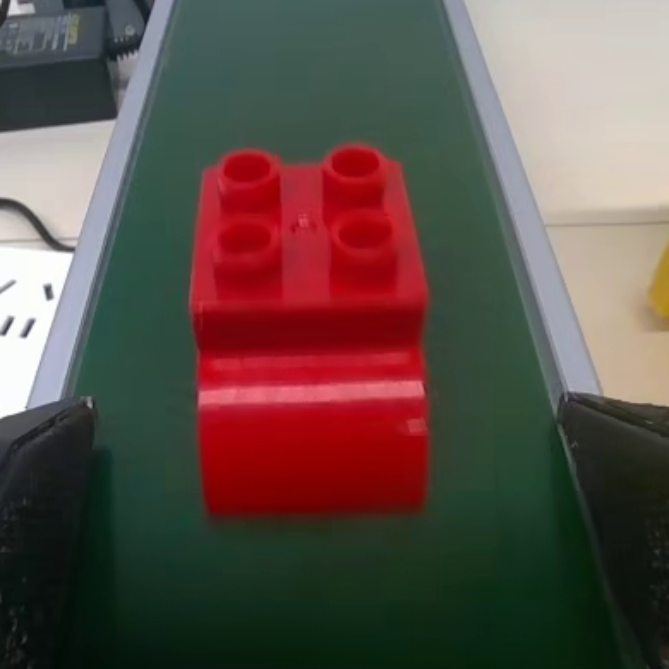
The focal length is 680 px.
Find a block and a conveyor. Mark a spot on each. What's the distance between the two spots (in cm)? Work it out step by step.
Block: pixel (309, 345), depth ≈ 9.7 cm
Conveyor: pixel (292, 98), depth ≈ 17.6 cm
Offset across the image ≈ 6.6 cm
Depth offset = 17.6 - 9.7 = 7.9 cm
Total distance = sqrt(offset across the image^2 + depth offset^2) = sqrt(6.6^2 + 7.9^2) = 10.3 cm
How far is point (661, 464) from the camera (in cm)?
7.5
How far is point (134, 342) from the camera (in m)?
0.12
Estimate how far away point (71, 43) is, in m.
0.31
